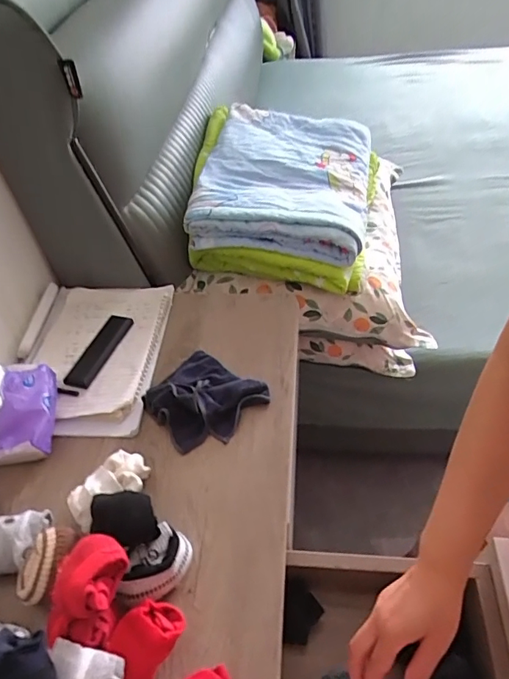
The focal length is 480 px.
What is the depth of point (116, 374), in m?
0.745
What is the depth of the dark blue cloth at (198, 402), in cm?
66.4
